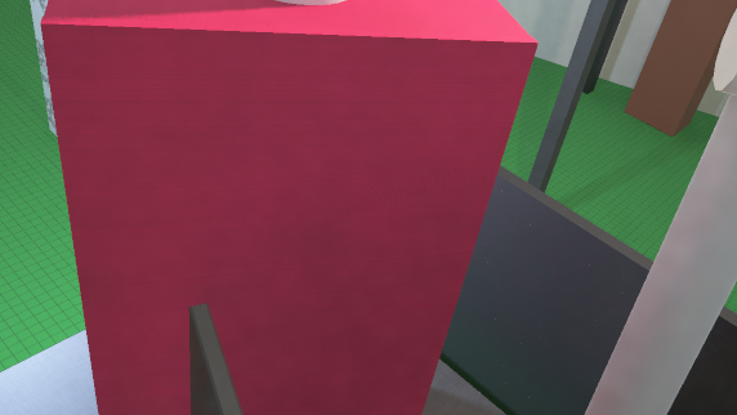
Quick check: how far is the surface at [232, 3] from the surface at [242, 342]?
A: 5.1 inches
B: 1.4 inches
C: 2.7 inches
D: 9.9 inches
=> D: 9.9 inches
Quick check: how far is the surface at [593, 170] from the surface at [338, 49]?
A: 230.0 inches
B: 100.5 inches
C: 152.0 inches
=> B: 100.5 inches
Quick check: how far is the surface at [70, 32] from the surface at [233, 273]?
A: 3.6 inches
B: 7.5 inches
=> B: 7.5 inches
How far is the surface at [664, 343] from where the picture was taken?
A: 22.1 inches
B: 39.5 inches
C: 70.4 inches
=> A: 22.1 inches
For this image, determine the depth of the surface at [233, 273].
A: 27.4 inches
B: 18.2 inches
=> B: 18.2 inches
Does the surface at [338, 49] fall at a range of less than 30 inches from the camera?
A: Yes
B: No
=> A: Yes
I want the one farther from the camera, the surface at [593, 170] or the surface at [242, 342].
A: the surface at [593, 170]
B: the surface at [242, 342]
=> A: the surface at [593, 170]
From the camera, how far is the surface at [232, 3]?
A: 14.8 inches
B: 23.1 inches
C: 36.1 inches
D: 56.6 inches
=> A: 14.8 inches
